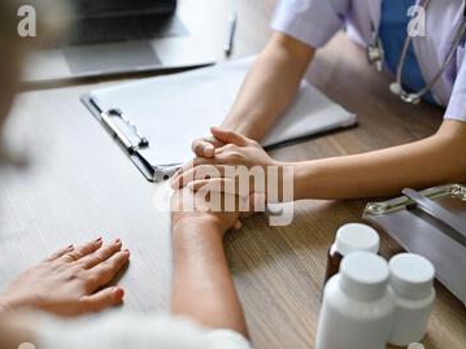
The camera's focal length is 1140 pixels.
Depth to the round pill bottle @ (356, 314), please. Answer in millimeters. Roughly is fine. about 940 millimeters
Which is closer: the clipboard on desk, the white bottle cap @ (364, 275)? the white bottle cap
Quick check: how far is the clipboard on desk @ (194, 110) from the white bottle cap @ (364, 275) in millimeters? Roughly is fine. about 416 millimeters
I need the width of the white bottle cap @ (364, 275). Answer in millimeters. Roughly is fine. about 39 millimeters
The round pill bottle @ (356, 314) to the metal clipboard clip @ (126, 131), how far in millimeters? Roughly is fine. about 404 millimeters
